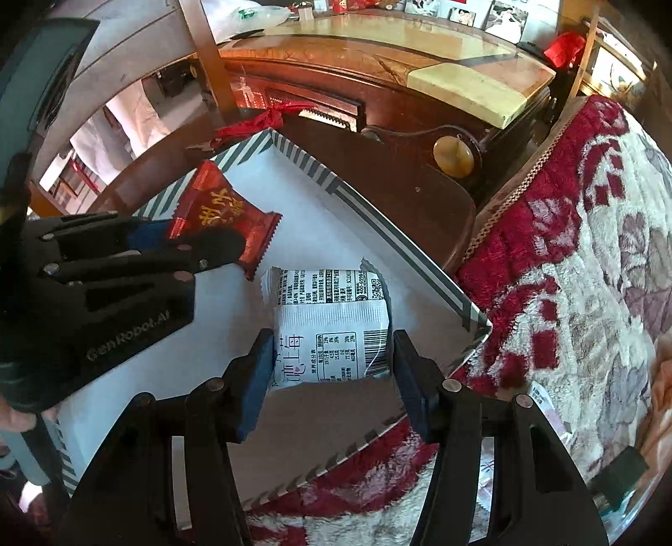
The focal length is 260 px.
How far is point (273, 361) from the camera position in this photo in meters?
0.108

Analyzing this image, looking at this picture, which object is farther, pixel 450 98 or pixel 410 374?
pixel 450 98

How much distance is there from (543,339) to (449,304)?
0.099 m

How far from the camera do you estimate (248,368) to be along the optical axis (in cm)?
8.4

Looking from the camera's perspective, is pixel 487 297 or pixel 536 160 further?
pixel 536 160

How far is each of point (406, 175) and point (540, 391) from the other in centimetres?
19.6

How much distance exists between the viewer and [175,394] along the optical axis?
0.134 m

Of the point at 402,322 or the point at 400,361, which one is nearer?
the point at 400,361

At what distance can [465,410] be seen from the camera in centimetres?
6.0

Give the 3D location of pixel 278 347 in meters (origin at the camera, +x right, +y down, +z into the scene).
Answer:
(-0.025, 0.033, 0.111)

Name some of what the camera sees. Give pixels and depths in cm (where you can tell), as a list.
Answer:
- plump white wrapper (332, 332): 10.9 cm
- fuzzy red-and-cream blanket (588, 252)

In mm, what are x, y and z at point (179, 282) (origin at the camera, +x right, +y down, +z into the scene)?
(-51, 3, 75)

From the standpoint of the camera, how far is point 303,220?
0.592 ft

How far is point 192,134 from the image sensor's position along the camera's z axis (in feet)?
0.948

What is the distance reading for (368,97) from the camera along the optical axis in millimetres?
419

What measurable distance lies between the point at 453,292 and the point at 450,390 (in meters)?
0.056

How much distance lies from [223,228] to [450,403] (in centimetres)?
13.2

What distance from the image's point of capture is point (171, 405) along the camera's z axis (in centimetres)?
6.5
